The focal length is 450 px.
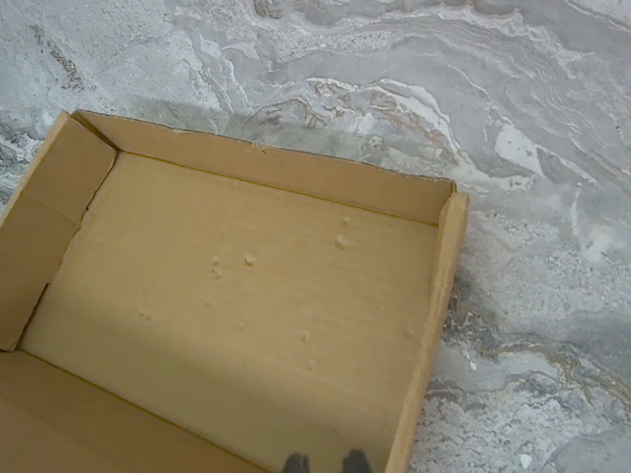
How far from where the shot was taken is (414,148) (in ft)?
0.960

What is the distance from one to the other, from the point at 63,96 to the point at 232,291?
10.03 inches

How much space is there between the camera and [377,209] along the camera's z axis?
28.0 centimetres

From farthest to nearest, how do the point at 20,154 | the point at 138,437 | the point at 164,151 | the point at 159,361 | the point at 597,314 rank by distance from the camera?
the point at 20,154
the point at 164,151
the point at 159,361
the point at 138,437
the point at 597,314

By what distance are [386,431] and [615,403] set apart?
11.3 centimetres

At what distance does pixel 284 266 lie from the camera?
0.291 metres

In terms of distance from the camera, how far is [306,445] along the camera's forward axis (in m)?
0.253

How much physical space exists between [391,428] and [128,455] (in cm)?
13.8

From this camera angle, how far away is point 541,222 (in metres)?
0.255

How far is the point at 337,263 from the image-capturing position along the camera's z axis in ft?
0.923

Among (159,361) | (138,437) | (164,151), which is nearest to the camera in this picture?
(138,437)

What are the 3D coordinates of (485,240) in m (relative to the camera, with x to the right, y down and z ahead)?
(0.098, 0.002, 0.261)

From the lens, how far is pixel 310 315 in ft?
0.904

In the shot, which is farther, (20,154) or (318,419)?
(20,154)

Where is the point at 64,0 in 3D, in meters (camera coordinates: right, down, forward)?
(-0.252, -0.224, 0.452)

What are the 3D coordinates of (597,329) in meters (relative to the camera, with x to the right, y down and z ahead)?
(0.145, 0.045, 0.231)

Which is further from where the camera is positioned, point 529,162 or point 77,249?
point 77,249

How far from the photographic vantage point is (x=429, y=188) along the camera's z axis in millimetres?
241

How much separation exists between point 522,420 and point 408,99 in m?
0.195

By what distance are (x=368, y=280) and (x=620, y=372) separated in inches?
5.31

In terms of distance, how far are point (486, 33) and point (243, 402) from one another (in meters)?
0.276

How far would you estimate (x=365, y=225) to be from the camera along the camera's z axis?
0.283 metres

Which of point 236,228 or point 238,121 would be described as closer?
point 236,228
